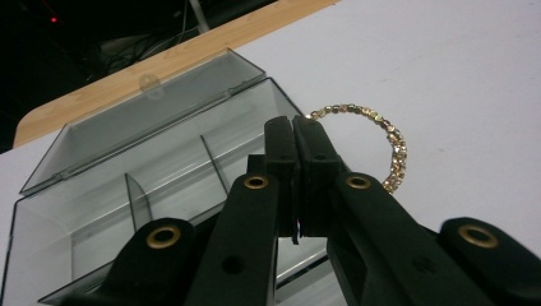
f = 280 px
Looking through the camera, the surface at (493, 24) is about 0.251 metres away.
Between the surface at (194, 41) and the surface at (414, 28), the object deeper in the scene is the surface at (194, 41).
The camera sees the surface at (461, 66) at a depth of 0.228 metres.
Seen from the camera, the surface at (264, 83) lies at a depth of 0.195 metres.
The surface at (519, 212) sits 0.155 metres from the camera.
